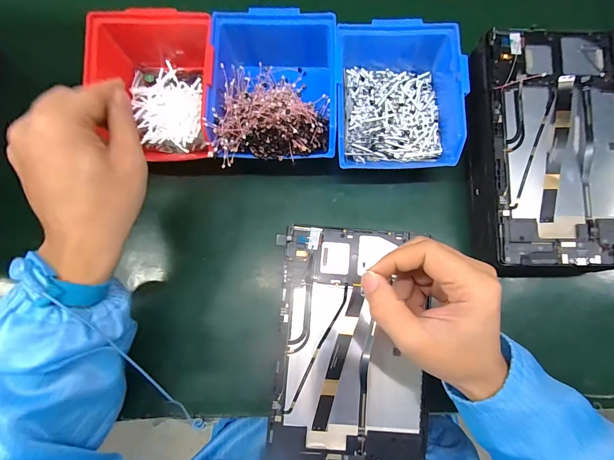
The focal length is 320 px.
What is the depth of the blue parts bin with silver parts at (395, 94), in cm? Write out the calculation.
Endpoints: (402, 19), (402, 169)
Physical size ≈ 15.9 cm
Size in the image = 169 - 19 = 150 px
Depth = focal length · physical size / size in the image = 320 · 15.9 / 150 = 33.9 cm
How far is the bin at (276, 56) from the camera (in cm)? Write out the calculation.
Endpoints: (284, 9), (284, 158)
Physical size ≈ 15.7 cm
Size in the image = 158 - 9 = 149 px
Depth = focal length · physical size / size in the image = 320 · 15.7 / 149 = 33.7 cm
